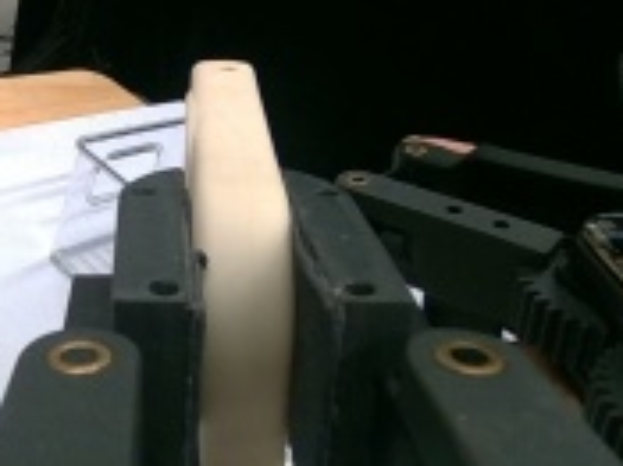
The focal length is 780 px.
The case at pixel (236, 300) is less than 4.5 centimeters from camera, true? (yes/no) Answer: No
In this picture, how far from the camera is the spot at (329, 72)? Use cm. Answer: 127.7 centimeters
Please compare the spot at (553, 407) and the spot at (5, 48) and say which is nearer to the camera. Answer: The spot at (553, 407)
I need to know which of the spot at (105, 26) and the spot at (236, 353) is farther from the camera. Answer: The spot at (105, 26)
Could you tell me how far apart the case at pixel (236, 300) and the spot at (105, 26) really are? Use cm. Answer: 148.8 centimeters
How far into the scene is the spot at (250, 393), counting from the camera? Use cm. Answer: 9.2 centimeters
